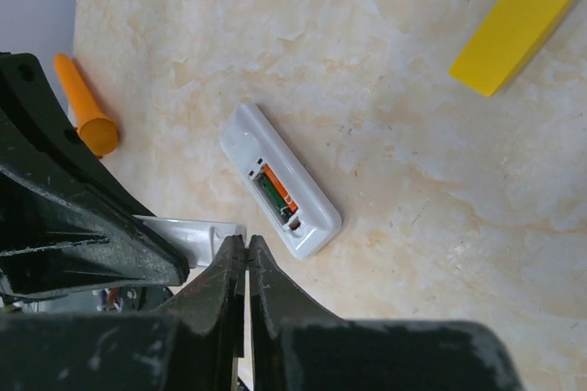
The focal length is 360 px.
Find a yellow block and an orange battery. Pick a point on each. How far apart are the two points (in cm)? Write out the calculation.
Yellow block: pixel (516, 28), depth ≈ 16.2 cm
Orange battery: pixel (267, 169), depth ≈ 27.8 cm
Difference across the image ≈ 12.3 cm
Depth difference = 27.8 − 16.2 = 11.6 cm
Distance = √(difference across the image² + depth difference²) = √(12.3² + 11.6²) = 16.9 cm
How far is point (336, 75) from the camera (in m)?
0.248
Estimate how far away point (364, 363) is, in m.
0.031
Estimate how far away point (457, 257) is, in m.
0.204
